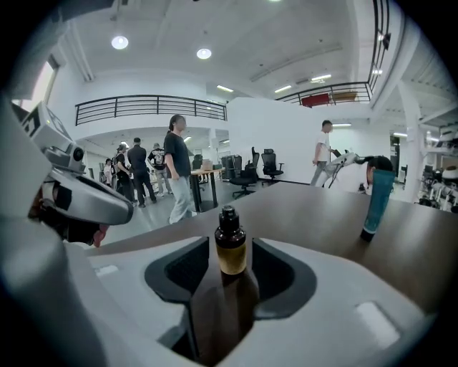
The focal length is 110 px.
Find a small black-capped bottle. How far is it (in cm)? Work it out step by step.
Location: (230, 235)
Opposite edges: (215, 240), (245, 240)
Size in pixels = 245 − 215 = 30 px
Physical size ≈ 2.8 cm
Depth = focal length × physical size / size in pixels = 110 × 2.8 / 30 = 10.3 cm
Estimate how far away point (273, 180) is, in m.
3.337
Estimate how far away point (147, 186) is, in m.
2.396
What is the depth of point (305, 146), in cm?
257.9
